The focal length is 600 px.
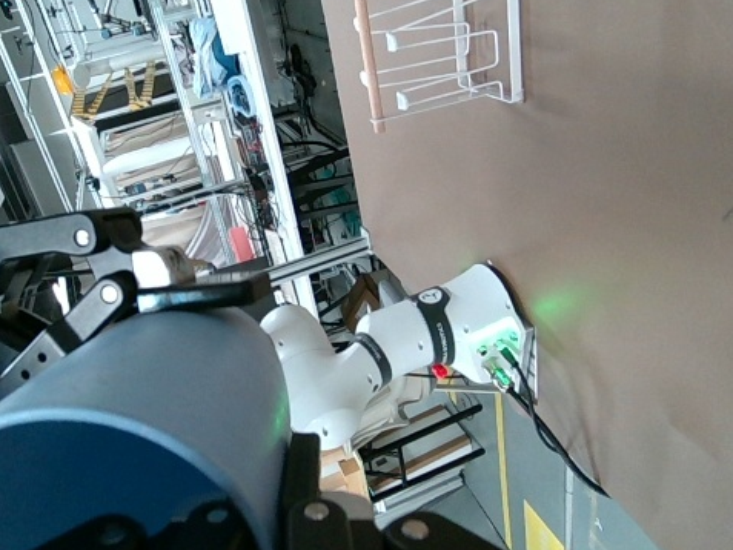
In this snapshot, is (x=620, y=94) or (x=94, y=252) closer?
(x=94, y=252)

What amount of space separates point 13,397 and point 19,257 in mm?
114

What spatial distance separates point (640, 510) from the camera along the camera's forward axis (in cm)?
85.1

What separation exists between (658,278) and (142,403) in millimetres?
656

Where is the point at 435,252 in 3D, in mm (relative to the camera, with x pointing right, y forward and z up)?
(139, 1236, 47)

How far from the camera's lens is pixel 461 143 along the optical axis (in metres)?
0.970

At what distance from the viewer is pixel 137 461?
0.175 m

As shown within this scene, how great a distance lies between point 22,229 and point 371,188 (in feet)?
4.318

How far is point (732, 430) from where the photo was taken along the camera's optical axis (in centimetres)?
63.7

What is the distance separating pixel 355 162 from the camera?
154.8 centimetres

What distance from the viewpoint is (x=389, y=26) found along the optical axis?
1.018m

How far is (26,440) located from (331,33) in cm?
137.2

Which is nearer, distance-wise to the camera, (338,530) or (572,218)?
(338,530)

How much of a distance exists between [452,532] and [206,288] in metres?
0.100

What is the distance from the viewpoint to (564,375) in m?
0.915

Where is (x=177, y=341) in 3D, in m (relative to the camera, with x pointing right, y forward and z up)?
(-0.046, 0.142, -0.016)

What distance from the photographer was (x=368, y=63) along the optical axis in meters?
0.752

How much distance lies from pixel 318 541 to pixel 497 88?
788mm

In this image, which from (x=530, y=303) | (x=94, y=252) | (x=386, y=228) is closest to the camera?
(x=94, y=252)

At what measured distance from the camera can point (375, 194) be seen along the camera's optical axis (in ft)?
4.865

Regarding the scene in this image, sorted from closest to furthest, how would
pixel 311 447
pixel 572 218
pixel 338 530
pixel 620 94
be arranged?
pixel 338 530 → pixel 311 447 → pixel 620 94 → pixel 572 218

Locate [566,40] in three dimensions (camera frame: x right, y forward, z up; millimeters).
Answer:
(221, 665, 261)

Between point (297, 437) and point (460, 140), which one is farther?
point (460, 140)
